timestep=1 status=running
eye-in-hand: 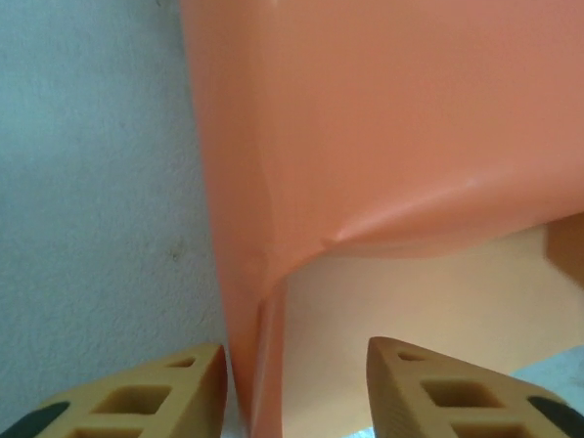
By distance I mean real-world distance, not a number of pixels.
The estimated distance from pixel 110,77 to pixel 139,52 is 1.3 cm.
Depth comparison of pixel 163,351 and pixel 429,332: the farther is pixel 429,332.
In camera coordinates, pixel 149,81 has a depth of 11.9 cm.
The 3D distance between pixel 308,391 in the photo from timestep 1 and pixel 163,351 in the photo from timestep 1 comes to 4.7 cm.
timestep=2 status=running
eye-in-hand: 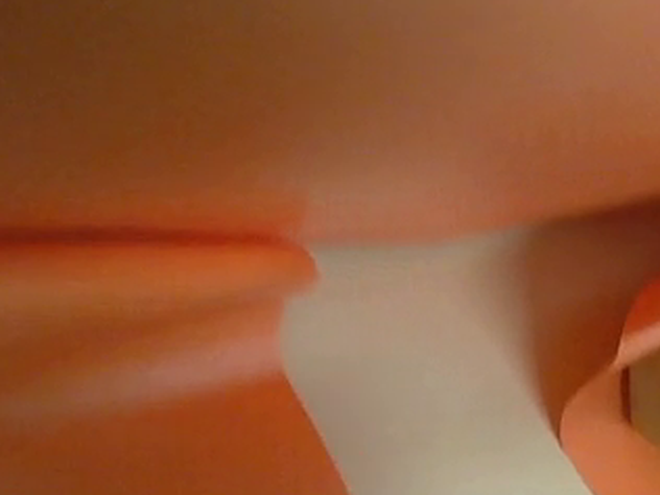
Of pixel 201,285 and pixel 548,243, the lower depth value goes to pixel 201,285.
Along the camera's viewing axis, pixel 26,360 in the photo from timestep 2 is 8.9 cm out.
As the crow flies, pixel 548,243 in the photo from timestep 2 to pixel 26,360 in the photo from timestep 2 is 7.2 cm.
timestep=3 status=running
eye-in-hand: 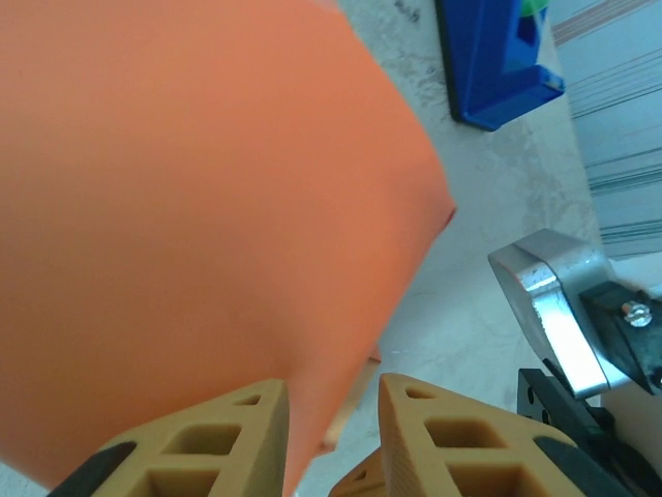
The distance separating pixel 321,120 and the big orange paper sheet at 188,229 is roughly 5.8 cm.
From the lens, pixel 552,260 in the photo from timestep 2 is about 11.8 cm away.
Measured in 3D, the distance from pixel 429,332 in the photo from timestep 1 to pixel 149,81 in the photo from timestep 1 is 12.9 cm.
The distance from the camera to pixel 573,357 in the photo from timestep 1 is 16.4 cm.
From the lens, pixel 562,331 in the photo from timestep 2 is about 11.6 cm away.
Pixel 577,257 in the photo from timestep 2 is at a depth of 12.0 cm.
